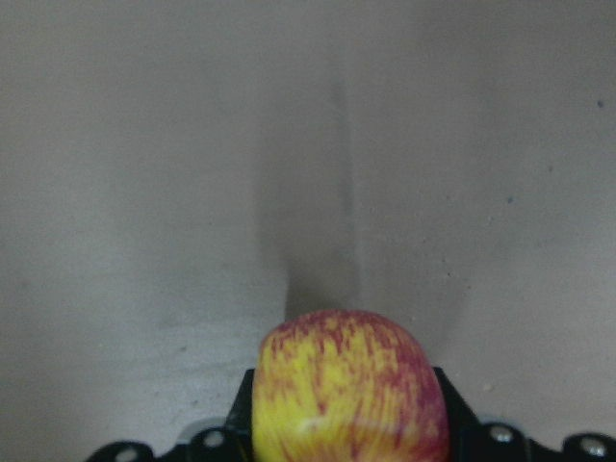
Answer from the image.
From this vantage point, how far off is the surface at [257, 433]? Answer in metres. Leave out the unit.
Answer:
0.119
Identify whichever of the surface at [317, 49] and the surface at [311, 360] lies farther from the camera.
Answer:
surface at [317, 49]
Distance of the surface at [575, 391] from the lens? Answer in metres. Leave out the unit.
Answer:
0.181
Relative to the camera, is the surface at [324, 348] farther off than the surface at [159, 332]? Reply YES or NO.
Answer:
NO
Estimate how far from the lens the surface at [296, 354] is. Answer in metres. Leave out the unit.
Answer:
0.128
